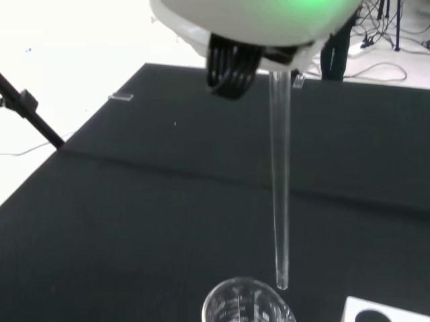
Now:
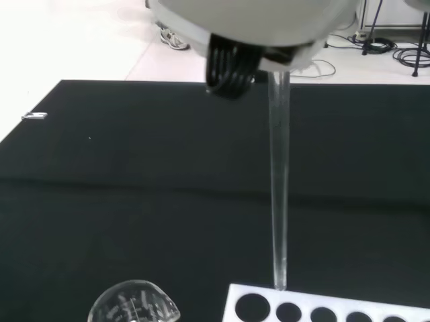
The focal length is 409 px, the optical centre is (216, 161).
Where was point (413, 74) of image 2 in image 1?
out of view
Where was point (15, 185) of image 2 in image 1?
[105, 164]
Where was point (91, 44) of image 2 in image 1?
[157, 30]
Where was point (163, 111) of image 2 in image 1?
[248, 103]
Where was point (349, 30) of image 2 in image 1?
[423, 35]
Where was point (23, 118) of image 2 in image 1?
[109, 98]
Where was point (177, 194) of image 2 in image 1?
[266, 190]
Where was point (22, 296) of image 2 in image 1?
[114, 275]
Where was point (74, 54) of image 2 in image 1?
[140, 39]
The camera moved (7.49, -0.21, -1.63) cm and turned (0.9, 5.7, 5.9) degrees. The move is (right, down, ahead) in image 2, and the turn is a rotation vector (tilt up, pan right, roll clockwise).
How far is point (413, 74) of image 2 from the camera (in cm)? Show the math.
Same point in image 1: out of view, so can't triangulate
Depth ≈ 240.9 cm
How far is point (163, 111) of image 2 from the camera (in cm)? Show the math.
Same point in image 1: (248, 103)
Lens distortion: small
Corrected for the turn = (248, 103) rotated by (-0.9, -5.7, -5.9) degrees = (202, 109)
Disparity in x = 202 − 163 = 39 px
Pixels from centre = 202 − 216 = -14 px
Depth = (focal length × move right − pixels from centre × move ahead) / disparity = (409 × 7.49 − (-14) × (-1.63)) / 39 = (3063.41 − 22.82) / 39 = 3040.59 / 39 = 78.0 cm
